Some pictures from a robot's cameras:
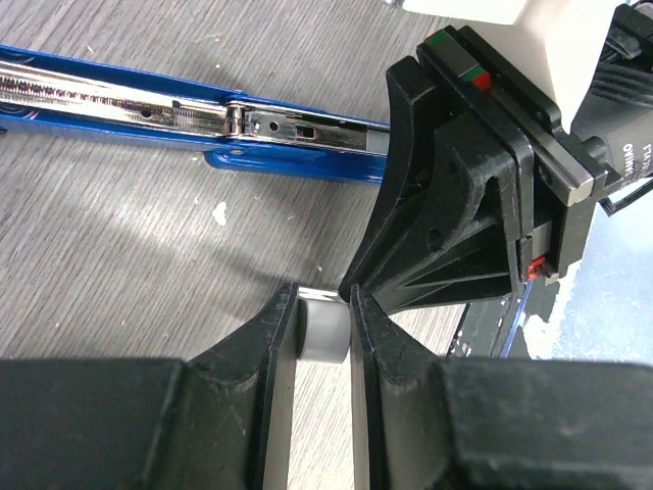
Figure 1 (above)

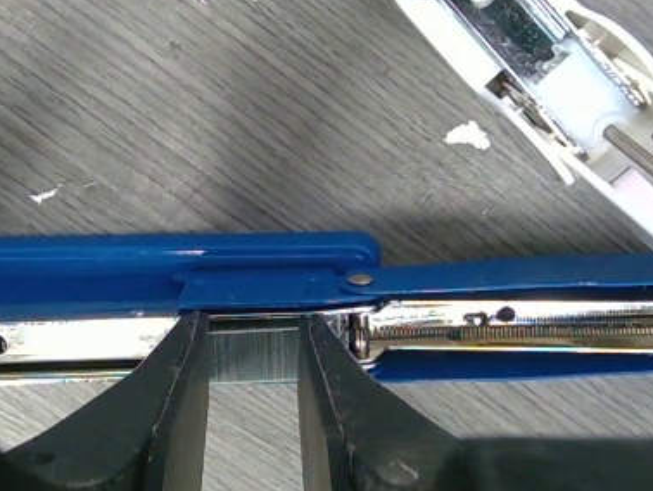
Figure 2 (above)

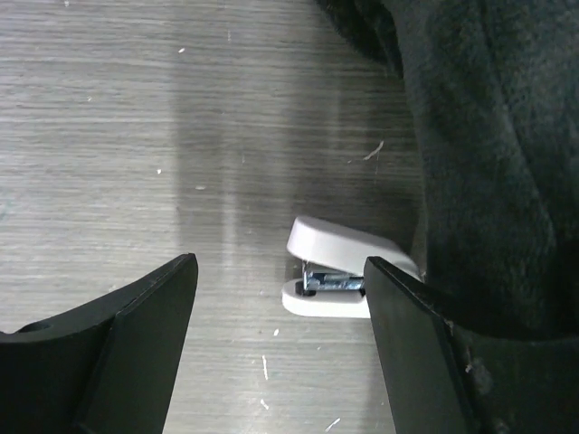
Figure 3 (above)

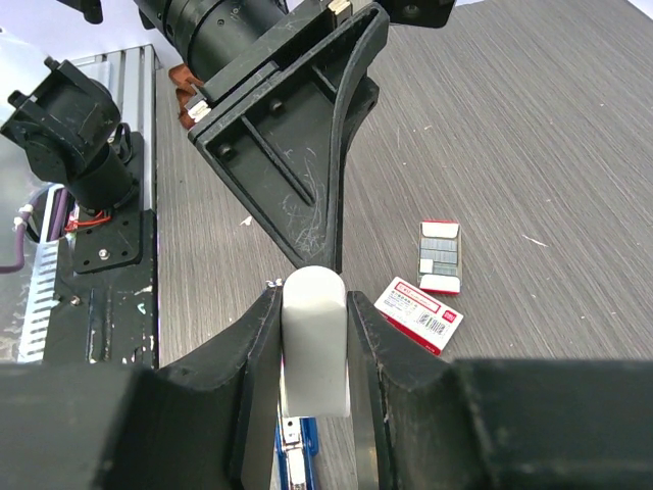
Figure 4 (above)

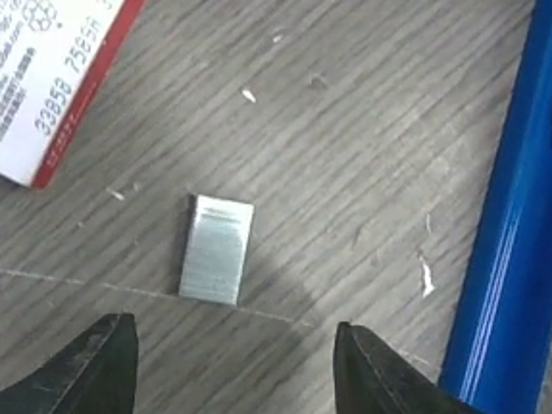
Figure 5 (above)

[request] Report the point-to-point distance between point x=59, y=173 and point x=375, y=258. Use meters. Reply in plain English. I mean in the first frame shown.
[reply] Around 0.134 meters.
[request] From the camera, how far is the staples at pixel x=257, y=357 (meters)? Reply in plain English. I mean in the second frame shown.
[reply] Roughly 0.151 meters.
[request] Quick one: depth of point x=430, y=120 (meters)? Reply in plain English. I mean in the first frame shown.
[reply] 0.136 meters.
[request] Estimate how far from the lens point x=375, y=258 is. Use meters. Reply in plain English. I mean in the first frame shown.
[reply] 0.185 meters from the camera.
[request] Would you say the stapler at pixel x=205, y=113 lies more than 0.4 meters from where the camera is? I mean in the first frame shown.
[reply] No.
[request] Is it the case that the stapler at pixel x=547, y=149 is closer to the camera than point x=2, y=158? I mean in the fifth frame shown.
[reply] No.
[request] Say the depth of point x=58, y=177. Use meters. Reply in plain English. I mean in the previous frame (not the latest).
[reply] Somewhere near 0.370 meters.
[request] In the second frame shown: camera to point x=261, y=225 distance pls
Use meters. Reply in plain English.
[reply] Around 0.173 meters.
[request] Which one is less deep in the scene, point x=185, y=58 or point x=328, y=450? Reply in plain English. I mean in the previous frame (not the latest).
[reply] Point x=185, y=58 is the nearer one.
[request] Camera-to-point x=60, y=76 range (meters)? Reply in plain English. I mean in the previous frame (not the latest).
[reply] 0.341 meters or so.
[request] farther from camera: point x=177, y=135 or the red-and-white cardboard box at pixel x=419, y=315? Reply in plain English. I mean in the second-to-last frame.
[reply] I think point x=177, y=135.
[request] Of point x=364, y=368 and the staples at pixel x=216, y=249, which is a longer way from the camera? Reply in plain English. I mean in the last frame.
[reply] The staples at pixel x=216, y=249 sits farther back.
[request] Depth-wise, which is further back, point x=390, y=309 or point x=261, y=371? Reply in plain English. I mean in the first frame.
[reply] Point x=390, y=309 is farther.
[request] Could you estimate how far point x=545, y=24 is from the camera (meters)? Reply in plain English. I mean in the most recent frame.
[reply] Somewhere near 0.172 meters.
